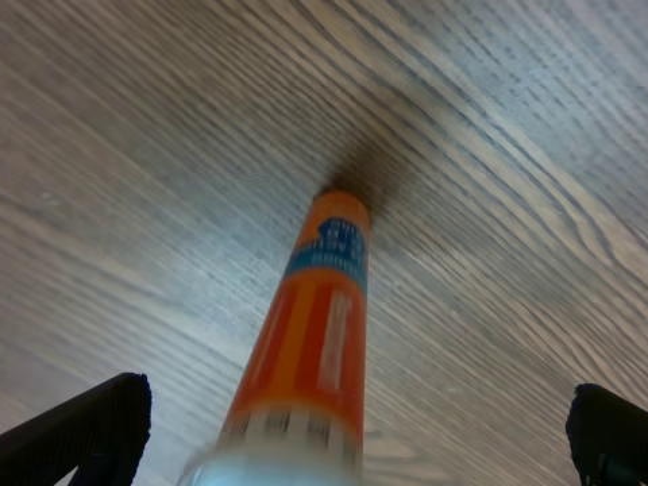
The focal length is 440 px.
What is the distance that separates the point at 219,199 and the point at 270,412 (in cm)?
12.0

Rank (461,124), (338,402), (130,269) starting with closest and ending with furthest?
(338,402) < (461,124) < (130,269)

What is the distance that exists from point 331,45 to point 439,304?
0.121 m

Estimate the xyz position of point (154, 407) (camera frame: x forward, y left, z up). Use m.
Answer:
(0.249, 0.093, -0.091)

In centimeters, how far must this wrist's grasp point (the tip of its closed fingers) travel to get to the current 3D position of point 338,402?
0.4

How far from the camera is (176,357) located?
23.2 centimetres

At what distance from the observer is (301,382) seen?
0.320ft

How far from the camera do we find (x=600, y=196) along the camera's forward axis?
0.566ft

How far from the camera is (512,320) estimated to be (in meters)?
0.201

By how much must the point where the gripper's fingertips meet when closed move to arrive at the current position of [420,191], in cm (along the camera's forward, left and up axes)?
(8.6, -3.4, 5.6)

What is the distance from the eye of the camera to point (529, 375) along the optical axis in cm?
21.3

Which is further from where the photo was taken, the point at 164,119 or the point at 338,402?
the point at 164,119

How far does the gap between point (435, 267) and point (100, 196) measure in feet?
0.495

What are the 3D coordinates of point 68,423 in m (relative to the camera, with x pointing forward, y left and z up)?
(0.074, 0.041, -0.029)

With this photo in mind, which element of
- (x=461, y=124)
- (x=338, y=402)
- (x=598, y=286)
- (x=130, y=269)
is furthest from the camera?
(x=130, y=269)

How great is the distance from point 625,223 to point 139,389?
18.9cm

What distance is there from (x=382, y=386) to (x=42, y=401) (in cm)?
19.1

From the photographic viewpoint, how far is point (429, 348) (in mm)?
213

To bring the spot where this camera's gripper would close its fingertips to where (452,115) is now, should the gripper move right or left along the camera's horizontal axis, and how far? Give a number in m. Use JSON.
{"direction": "right", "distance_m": 0.043}

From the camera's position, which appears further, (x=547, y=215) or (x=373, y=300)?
(x=373, y=300)

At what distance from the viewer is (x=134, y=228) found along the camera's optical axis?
0.204 metres

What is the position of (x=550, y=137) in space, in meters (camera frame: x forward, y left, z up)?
(0.166, -0.089, 0.042)

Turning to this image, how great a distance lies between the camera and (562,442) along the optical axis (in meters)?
0.229

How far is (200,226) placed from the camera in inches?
7.85

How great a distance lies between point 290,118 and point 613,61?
123mm

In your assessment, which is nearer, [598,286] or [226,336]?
[598,286]

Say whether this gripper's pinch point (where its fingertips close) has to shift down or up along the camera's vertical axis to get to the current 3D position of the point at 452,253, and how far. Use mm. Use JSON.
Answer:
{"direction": "up", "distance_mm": 30}
